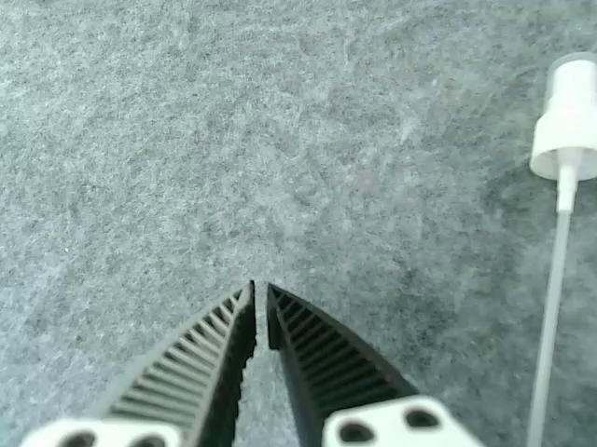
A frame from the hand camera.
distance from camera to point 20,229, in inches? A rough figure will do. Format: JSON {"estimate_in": 8}
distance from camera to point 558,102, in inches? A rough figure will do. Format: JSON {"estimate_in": 6}
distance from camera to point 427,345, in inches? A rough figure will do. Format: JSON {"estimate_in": 6}
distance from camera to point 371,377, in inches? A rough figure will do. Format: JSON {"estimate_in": 4}
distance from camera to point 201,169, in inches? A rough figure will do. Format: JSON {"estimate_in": 7}
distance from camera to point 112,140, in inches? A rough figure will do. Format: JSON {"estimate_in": 8}
